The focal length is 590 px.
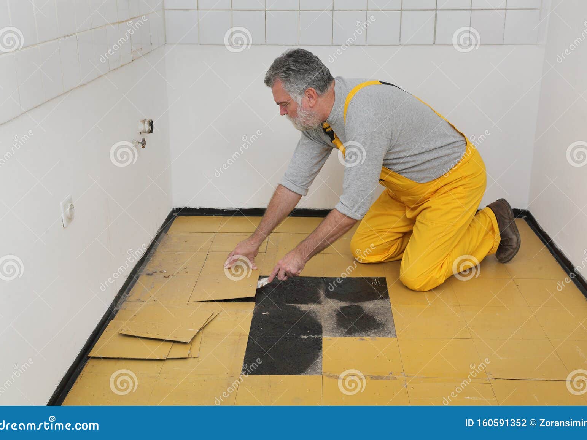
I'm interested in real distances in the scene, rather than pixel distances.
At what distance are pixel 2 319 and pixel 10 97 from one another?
55 cm

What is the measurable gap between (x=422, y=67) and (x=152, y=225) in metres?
1.54

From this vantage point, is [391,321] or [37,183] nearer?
[37,183]

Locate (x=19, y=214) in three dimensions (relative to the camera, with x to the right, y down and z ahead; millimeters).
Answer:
(-719, -14, 1558)

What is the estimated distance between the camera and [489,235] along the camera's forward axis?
263cm

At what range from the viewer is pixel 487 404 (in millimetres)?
1774

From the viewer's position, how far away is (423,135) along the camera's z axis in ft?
7.53

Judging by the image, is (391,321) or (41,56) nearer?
(41,56)

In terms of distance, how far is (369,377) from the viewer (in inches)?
75.2

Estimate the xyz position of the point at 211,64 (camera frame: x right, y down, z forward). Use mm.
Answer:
(-413, -784, 3001)

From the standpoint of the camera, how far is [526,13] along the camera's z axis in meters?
2.85

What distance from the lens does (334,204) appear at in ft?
10.6

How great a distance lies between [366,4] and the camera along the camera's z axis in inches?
112

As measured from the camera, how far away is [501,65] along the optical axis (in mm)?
2931

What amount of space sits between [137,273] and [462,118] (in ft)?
5.80

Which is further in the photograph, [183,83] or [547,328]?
[183,83]

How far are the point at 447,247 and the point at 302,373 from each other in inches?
35.3

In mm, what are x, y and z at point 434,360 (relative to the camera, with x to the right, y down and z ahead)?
(475, 474, 1999)

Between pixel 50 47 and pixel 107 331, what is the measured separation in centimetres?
100

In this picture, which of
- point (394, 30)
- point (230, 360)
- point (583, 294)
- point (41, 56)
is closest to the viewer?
point (41, 56)

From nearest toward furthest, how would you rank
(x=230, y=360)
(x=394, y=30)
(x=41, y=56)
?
1. (x=41, y=56)
2. (x=230, y=360)
3. (x=394, y=30)

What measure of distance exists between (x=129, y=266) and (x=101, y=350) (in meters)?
0.55

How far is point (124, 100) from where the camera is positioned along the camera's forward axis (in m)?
2.41
